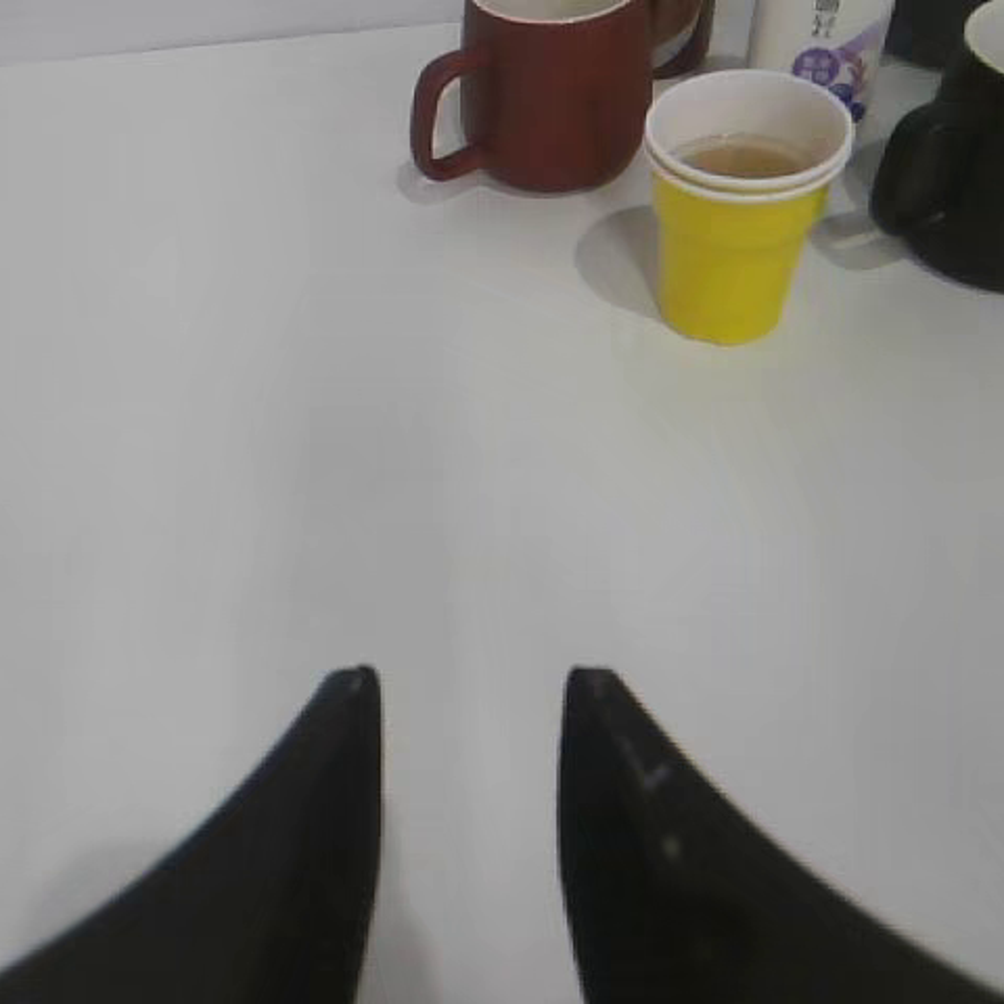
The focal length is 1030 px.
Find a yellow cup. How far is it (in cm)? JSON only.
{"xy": [728, 231], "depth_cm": 36.2}
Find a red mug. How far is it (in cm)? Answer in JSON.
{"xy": [557, 72], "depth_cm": 43.8}
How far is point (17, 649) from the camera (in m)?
0.34
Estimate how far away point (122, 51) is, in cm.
61.7
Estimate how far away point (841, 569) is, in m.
0.33
